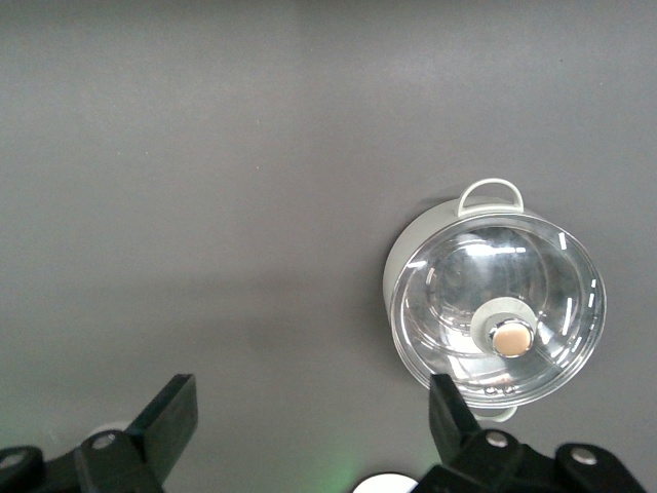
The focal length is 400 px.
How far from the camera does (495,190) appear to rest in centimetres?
54.4

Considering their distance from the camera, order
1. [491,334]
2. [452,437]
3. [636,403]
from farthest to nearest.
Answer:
1. [636,403]
2. [491,334]
3. [452,437]

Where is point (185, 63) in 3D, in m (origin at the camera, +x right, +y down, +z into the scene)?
(-0.197, -0.250, 0.533)

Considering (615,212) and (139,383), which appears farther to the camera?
(139,383)

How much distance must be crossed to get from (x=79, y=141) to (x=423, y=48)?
496mm

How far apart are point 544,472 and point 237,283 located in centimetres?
53.9

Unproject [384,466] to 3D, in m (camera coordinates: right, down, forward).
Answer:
(0.089, 0.365, 0.659)

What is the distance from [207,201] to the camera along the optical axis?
0.575m

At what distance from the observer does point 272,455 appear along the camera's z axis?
0.668 meters

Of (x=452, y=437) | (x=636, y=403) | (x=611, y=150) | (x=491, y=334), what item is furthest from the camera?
(x=636, y=403)

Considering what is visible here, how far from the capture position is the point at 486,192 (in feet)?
1.792

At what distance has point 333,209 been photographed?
56.5 cm

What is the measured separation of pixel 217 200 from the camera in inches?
22.60

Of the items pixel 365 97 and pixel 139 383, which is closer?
pixel 365 97

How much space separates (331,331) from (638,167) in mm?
478

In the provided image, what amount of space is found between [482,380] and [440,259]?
16.1 centimetres

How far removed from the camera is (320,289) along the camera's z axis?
1.949 feet

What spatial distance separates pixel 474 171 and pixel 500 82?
11.6cm

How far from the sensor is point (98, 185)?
0.581 meters

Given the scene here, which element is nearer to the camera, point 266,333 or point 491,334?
point 491,334

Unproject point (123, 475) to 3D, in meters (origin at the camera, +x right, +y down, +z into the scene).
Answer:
(-0.047, 0.051, 0.089)

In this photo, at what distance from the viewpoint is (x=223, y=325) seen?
618 millimetres

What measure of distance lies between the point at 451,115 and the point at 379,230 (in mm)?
181
